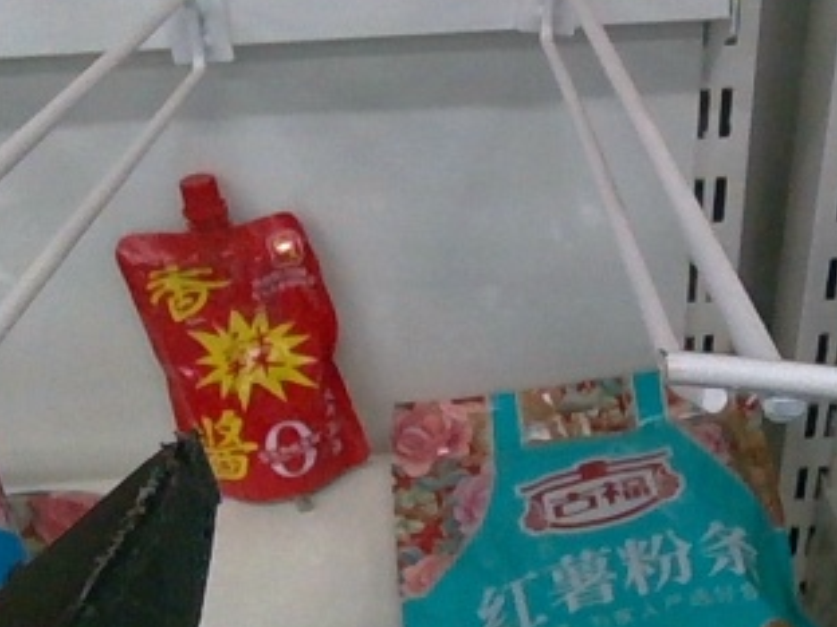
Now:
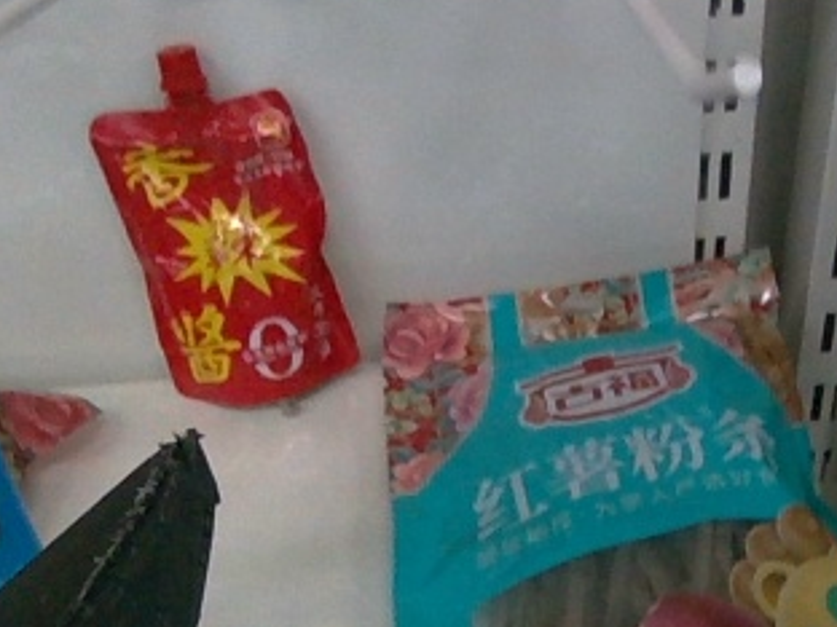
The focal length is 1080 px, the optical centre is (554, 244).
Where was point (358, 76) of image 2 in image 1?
[367, 198]
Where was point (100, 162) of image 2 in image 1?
[125, 278]
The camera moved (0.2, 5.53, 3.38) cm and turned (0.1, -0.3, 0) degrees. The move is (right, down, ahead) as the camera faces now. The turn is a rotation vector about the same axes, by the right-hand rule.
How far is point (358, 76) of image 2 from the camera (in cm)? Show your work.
In image 1: (367, 198)
Lens distortion: small
With the camera's turn undone = (367, 198) rotated by (-0.1, 0.3, 0) degrees = (373, 200)
Parallax in y = 200 - 76 = 124 px
Pixels from centre = 200 - 244 = -44 px
Depth = (focal length * move down - pixels from centre * move ahead) / parallax = (1080 * 5.53 - (-44) * 3.38) / 124 = (5972.4 - (-148.72)) / 124 = 6121.12 / 124 = 49.4 cm
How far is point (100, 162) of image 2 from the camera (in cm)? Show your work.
In image 1: (125, 278)
Lens distortion: small
With the camera's turn undone = (125, 278) rotated by (-0.1, 0.3, 0) degrees = (132, 280)
Parallax in y = 280 - 162 = 118 px
Pixels from centre = 280 - 244 = 36 px
Depth = (focal length * move down - pixels from centre * move ahead) / parallax = (1080 * 5.53 - 36 * 3.38) / 118 = (5972.4 - 121.68) / 118 = 5850.72 / 118 = 49.6 cm
